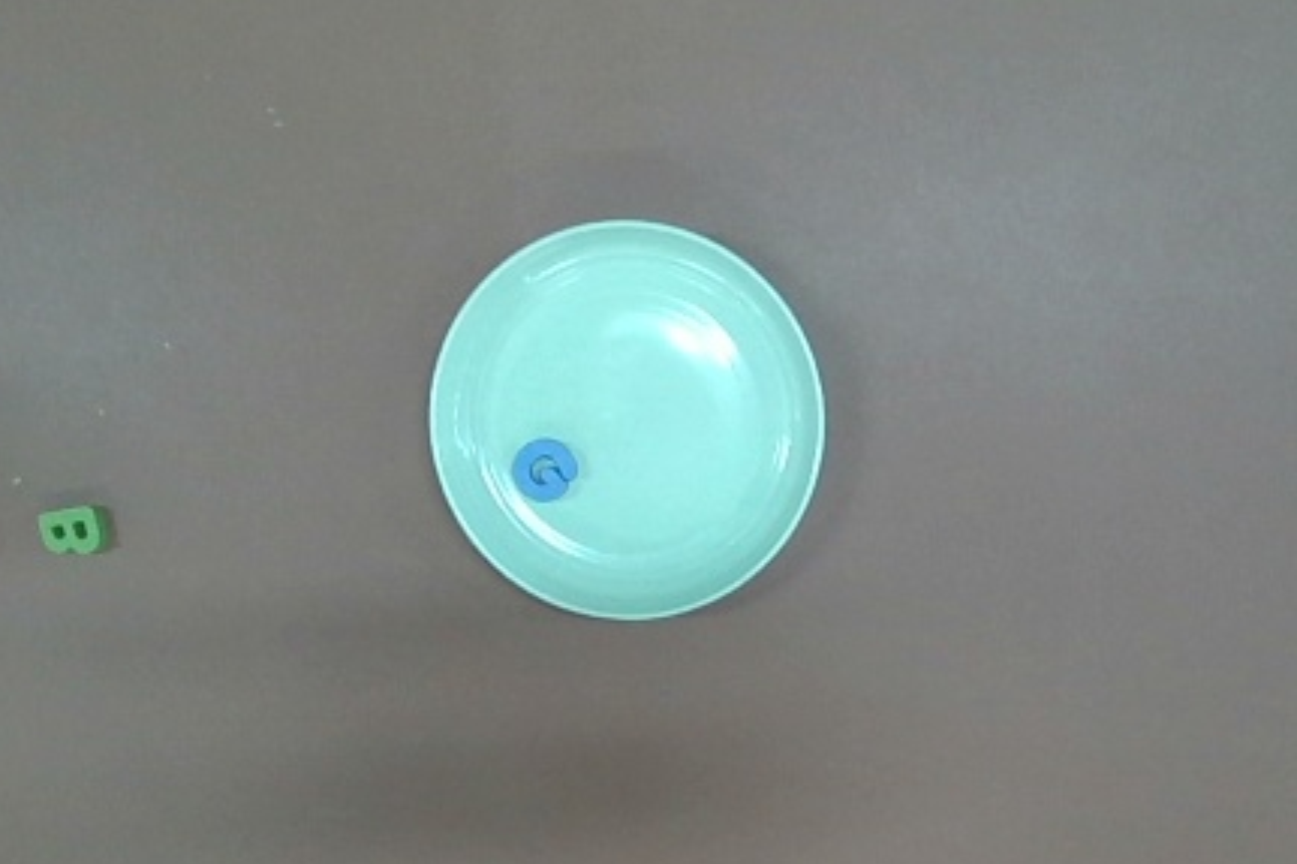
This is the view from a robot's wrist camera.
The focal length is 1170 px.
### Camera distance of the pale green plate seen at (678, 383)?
23.6 inches

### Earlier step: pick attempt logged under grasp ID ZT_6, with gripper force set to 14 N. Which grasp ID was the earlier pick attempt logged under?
ZT_6

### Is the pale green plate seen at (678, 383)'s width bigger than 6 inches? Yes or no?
Yes

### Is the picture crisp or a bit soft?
A bit soft and grainy

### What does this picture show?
It shows a round mint-coloured dish with a small blue letter-like piece inside, and a green letter B off to the left on a plain grey-brown surface.

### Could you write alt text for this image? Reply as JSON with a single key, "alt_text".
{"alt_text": "A pale turquoise dish holding a small blue letter-shaped piece, with a green letter B lying to its left on a grey-brown surface"}

